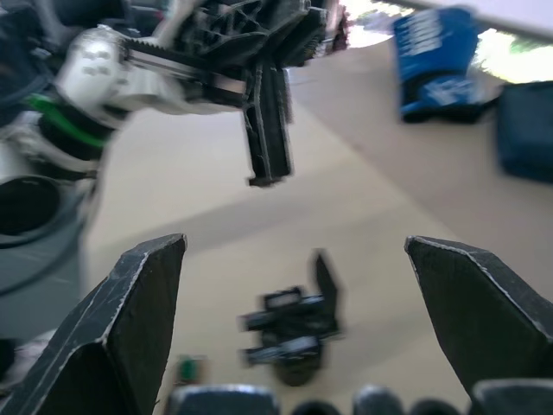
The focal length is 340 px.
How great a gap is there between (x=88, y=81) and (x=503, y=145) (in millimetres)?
503

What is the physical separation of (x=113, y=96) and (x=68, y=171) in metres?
0.09

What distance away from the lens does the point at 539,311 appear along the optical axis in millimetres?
61

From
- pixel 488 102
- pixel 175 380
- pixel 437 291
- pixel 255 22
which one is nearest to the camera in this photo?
pixel 437 291

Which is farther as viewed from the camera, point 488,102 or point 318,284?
point 488,102

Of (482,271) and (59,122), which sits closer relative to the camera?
(482,271)

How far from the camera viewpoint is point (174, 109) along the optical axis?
0.26 meters

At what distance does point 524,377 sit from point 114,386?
0.07m

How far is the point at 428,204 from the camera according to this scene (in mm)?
419

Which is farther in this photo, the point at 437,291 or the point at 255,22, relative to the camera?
the point at 255,22

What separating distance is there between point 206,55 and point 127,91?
88 mm

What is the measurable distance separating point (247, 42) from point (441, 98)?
0.48 metres

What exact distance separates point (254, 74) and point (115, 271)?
0.13 m

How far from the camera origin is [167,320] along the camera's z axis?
0.09m

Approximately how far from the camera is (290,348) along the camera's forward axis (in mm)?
235

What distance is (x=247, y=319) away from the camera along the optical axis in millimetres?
252

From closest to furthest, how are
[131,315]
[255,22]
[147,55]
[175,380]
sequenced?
1. [131,315]
2. [255,22]
3. [147,55]
4. [175,380]

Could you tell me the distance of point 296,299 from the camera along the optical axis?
0.26m

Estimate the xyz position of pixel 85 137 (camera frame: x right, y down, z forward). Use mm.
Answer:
(-158, -54, 274)

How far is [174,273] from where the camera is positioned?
0.09 metres

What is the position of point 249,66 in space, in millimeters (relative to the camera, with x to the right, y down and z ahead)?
(-15, -73, 179)

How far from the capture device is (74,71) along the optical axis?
0.24m

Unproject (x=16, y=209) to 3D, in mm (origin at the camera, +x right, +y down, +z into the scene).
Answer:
(-226, 6, 288)
